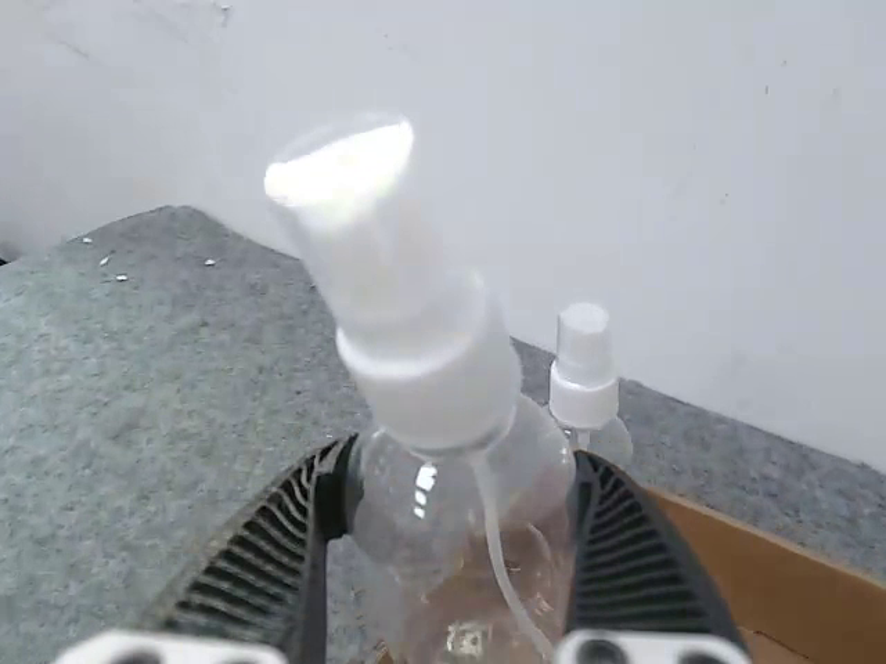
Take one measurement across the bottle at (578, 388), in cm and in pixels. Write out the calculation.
Actual size ≈ 2.3 cm
Edges: (549, 394), (617, 382)
Size in pixels = √((617 - 549)² + (394 - 382)²) = 69 px
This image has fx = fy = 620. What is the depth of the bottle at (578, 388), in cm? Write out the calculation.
Distance from the camera = focal length × actual size / size in pixels = 620 × 2.3 / 69 = 20.7 cm
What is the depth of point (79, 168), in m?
0.691
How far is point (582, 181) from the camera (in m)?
0.360
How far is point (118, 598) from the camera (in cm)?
27.0
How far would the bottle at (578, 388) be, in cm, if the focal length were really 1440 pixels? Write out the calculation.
Distance from the camera = focal length × actual size / size in pixels = 1440 × 2.3 / 69 = 48.0 cm
